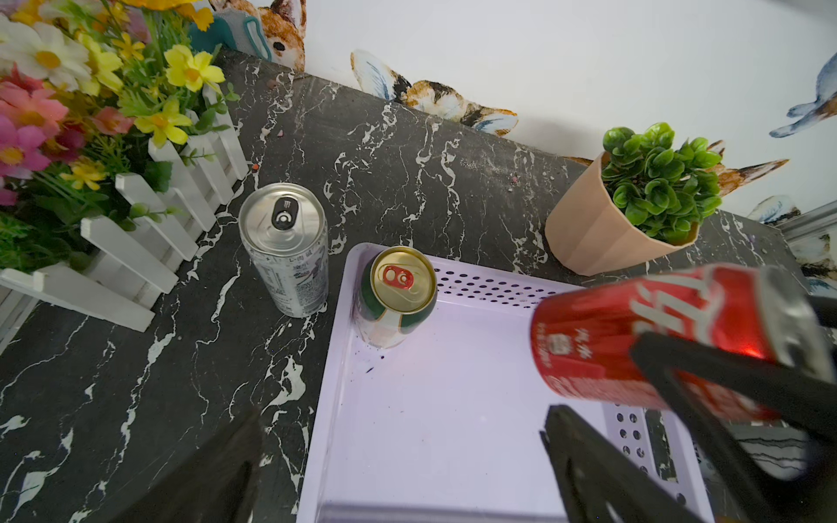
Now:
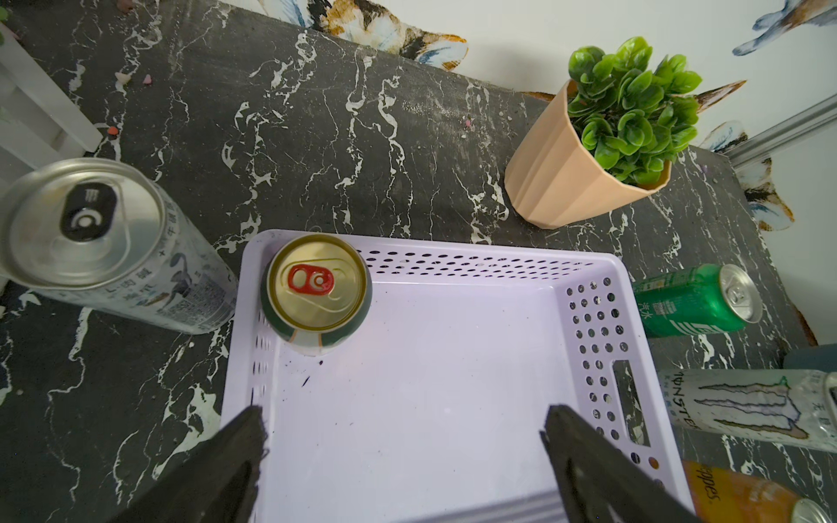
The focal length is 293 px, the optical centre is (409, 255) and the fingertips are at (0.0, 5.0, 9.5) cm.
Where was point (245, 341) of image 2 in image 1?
[345, 317]
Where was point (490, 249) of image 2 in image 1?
[530, 280]
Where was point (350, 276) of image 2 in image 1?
[424, 280]
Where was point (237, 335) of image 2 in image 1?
[339, 311]
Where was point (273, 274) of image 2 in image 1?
[374, 268]
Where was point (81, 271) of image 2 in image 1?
[280, 246]
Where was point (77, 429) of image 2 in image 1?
[210, 372]
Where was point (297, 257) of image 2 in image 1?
[390, 260]
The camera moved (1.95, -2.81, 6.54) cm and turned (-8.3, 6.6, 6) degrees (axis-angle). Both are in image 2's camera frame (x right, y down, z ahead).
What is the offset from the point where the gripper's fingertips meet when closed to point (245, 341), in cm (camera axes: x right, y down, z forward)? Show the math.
Match in image 1: (345, 317)
Lens distortion: small
Corrected for the turn = (345, 317) rotated by (8.3, -6.6, -6) degrees = (315, 283)
Parallax in x = 315 - 245 = 70 px
Pixels from centre = 315 - 409 = -94 px
Depth = (focal length * move right - pixels from centre * move ahead) / parallax = (293 * 1.95 - (-94) * 6.54) / 70 = (571.35 - (-614.76)) / 70 = 1186.11 / 70 = 16.9 cm
Right of the camera ~ -9.4 cm
Down from the camera ~ 4.6 cm
From the fingertips = (right, down, depth) - fingertips = (-9.4, 4.6, 16.9) - (0.0, 5.0, 9.5) = (-9.4, -0.4, 7.4) cm
Between the fingers? no
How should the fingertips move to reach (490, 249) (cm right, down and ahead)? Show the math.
Match in image 1: (530, 280)
Lens distortion: small, but non-square pixels can throw off triangulation
Estimated depth ~ 25.2 cm
Right of the camera = (x - centre x) * depth / focal length = (490 - 409) * 25.2 / 293 = 7.0 cm
Down from the camera = (y - centre y) * depth / focal length = (249 - 255) * 25.2 / 293 = -0.5 cm
From the fingertips = (right, down, depth) - fingertips = (7.0, -0.5, 25.2) - (0.0, 5.0, 9.5) = (7.0, -5.5, 15.7) cm
Between the fingers? no
